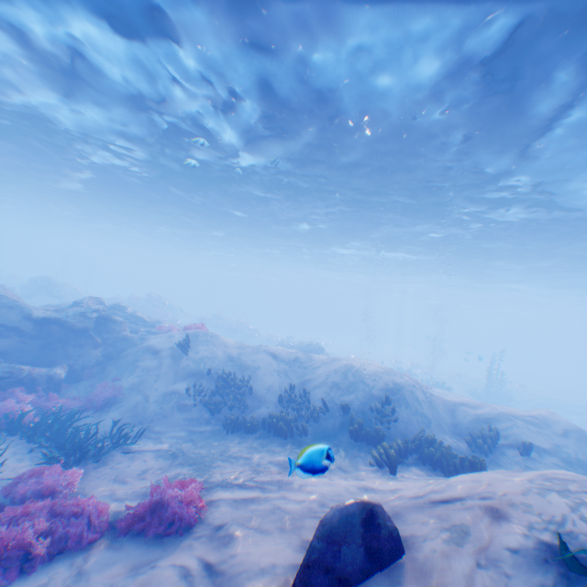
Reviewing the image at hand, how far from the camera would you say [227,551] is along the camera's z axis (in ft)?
15.0

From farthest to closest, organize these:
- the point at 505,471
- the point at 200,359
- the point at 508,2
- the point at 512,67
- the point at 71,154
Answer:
1. the point at 71,154
2. the point at 200,359
3. the point at 512,67
4. the point at 508,2
5. the point at 505,471

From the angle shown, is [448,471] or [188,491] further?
[448,471]

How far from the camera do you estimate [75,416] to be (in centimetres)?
1000

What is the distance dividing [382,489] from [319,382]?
6.18 meters

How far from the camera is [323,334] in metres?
71.1

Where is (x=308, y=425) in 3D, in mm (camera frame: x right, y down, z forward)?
(551, 4793, 10688)

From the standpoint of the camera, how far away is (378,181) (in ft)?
52.4

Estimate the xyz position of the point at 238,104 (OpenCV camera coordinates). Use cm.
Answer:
(-216, -736, 1141)

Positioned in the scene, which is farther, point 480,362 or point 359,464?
point 480,362

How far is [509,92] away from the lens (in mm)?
8977

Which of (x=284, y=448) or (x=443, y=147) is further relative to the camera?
(x=443, y=147)

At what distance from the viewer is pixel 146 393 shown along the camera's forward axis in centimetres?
1251

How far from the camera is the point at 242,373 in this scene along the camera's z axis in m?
13.6

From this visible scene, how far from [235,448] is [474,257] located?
28640 mm

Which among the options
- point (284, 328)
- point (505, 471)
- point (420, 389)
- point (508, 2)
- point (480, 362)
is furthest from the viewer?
point (284, 328)

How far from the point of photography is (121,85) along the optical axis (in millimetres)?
11367

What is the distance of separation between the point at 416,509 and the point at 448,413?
821 cm

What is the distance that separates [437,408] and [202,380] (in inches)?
392

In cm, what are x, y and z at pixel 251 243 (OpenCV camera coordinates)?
(-545, -653, 3831)

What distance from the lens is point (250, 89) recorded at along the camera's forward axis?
10516 mm

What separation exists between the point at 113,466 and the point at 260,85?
42.4 ft

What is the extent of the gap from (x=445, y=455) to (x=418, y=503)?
3769 mm
